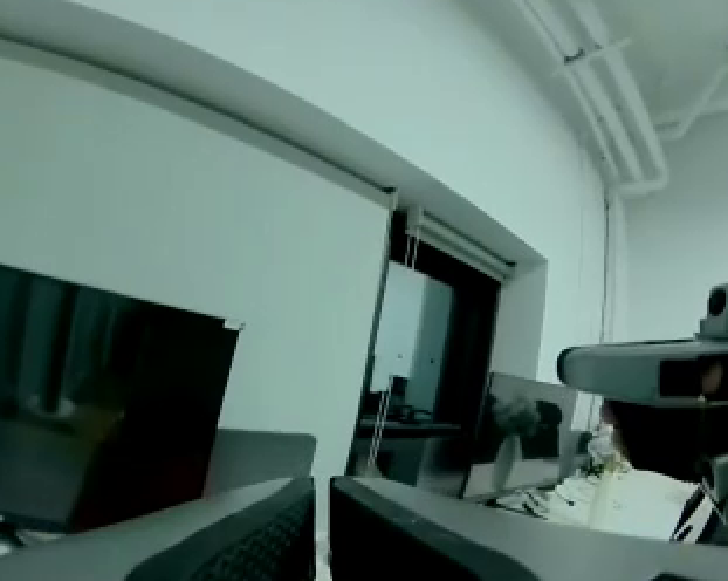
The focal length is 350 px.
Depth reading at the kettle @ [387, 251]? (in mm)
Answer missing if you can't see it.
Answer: missing
